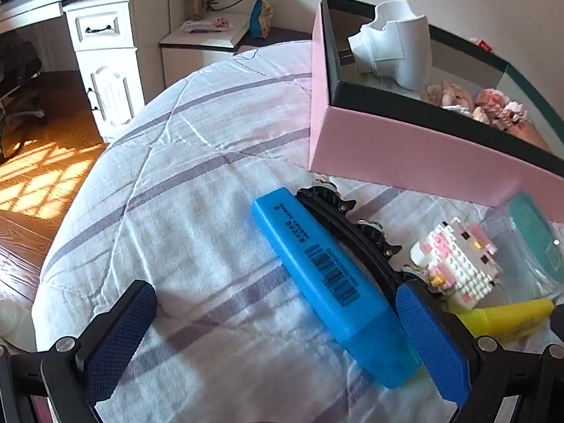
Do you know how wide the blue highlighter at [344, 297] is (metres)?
0.024 m
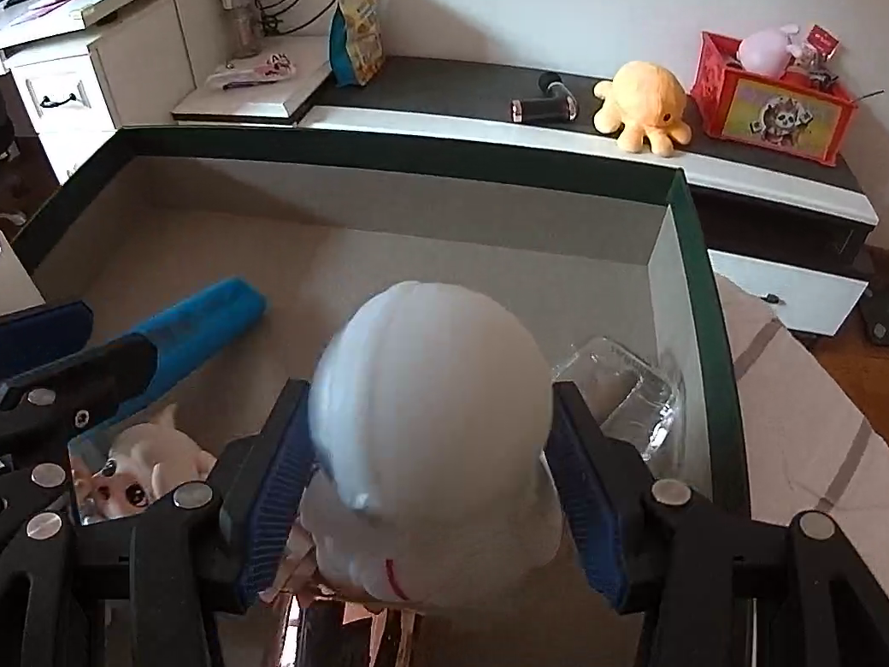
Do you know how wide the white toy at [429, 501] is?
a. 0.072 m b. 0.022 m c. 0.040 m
c.
